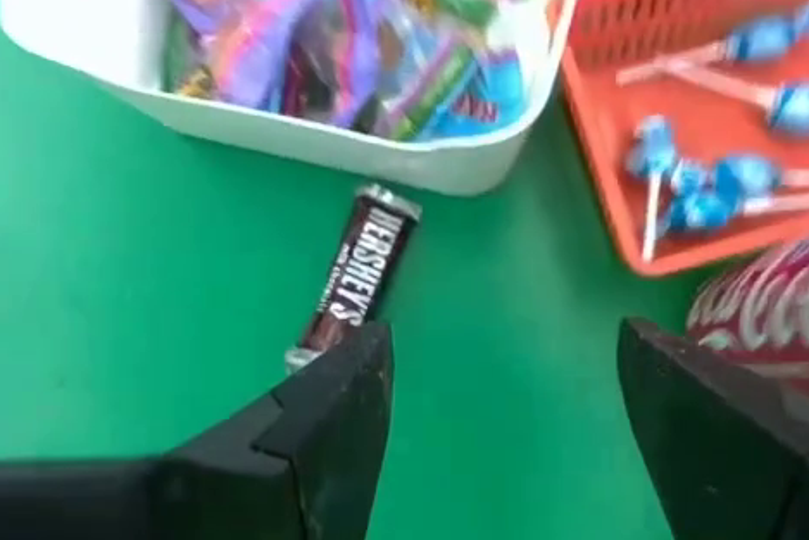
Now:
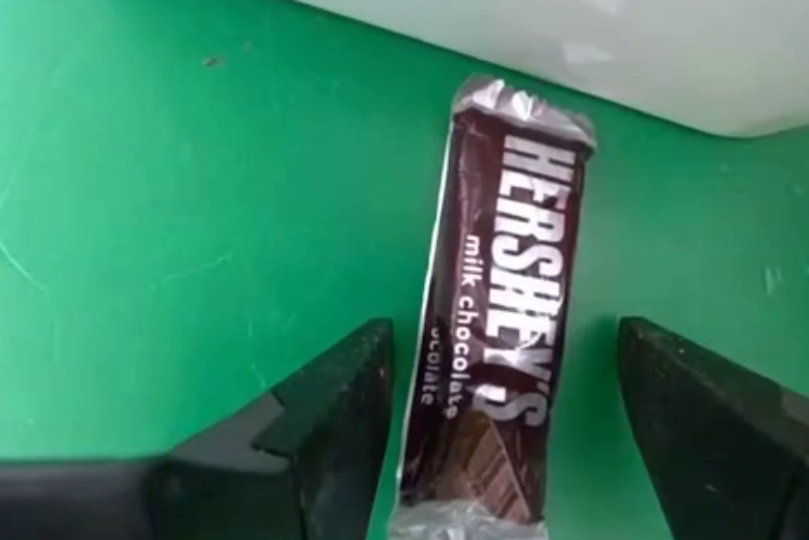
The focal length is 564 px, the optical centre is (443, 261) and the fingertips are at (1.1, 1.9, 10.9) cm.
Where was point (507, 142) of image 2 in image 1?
[372, 210]
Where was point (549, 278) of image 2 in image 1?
[378, 270]
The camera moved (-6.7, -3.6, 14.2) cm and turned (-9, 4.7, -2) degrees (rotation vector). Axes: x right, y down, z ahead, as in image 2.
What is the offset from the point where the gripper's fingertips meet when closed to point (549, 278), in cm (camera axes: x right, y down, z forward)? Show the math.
Match in image 1: (378, 270)
Lens distortion: small
Corrected for the turn = (378, 270) rotated by (9, -4.7, 2) degrees = (331, 177)
Parallax in x = 331 - 549 = -218 px
Pixels from centre = 331 - 443 = -112 px
Depth = (focal length × move right - pixels from centre × move ahead) / parallax = (564 × (-6.7) - (-112) × 14.2) / (-218) = (-3778.8 - (-1590.4)) / (-218) = -2188.4 / (-218) = 10.0 cm
Right of the camera = (x - centre x) × depth / focal length = (549 - 443) × 10.0 / 564 = 1.9 cm
Down from the camera = (y - centre y) × depth / focal length = (278 - 261) × 10.0 / 564 = 0.3 cm
Offset = (right, down, depth) - fingertips = (1.9, 0.3, 10.0) - (1.1, 1.9, 10.9) = (0.8, -1.6, -0.9) cm
Between the fingers? maybe
